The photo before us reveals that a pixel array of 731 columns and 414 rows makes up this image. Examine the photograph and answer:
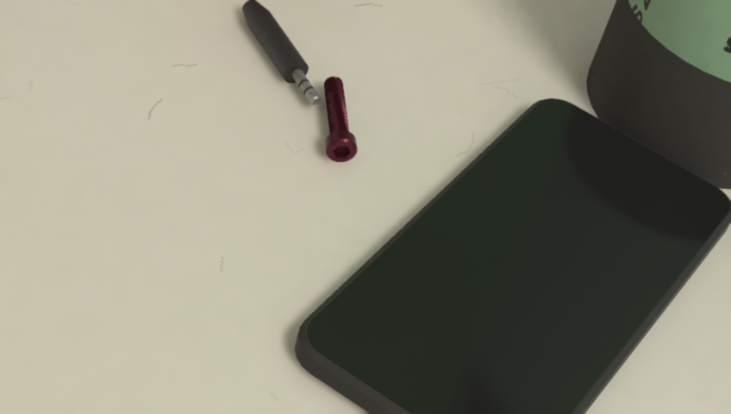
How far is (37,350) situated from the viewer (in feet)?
1.326

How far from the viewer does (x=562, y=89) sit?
0.531 m

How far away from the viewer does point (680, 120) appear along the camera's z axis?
49.8cm

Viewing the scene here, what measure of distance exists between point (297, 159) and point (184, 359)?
87 millimetres

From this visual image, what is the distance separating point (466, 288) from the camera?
0.442m

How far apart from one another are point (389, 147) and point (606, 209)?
0.221 feet

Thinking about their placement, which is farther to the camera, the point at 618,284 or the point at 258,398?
the point at 618,284

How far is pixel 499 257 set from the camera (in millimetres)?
454

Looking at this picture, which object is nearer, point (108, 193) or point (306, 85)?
point (108, 193)

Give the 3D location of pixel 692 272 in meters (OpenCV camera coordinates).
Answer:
(0.095, 0.019, 0.474)

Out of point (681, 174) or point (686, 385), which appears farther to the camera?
point (681, 174)

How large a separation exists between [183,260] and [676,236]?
0.146 m

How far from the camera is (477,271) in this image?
44.8 cm

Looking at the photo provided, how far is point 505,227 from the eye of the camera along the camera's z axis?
46.3 centimetres

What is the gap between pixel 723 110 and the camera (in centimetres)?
49.1

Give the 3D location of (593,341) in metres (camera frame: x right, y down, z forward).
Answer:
(0.061, 0.036, 0.438)

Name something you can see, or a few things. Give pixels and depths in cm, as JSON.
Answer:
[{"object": "bolt", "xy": [338, 123], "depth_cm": 48.2}]

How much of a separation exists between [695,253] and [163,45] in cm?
17.3
